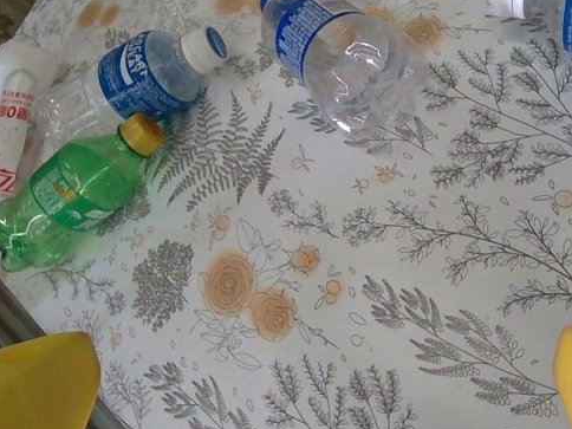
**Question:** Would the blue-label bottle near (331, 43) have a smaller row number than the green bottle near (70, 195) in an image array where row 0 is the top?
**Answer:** yes

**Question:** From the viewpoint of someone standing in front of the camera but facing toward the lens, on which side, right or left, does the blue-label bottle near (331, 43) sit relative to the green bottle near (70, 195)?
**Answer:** left

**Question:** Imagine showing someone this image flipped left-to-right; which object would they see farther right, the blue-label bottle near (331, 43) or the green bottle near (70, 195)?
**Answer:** the green bottle

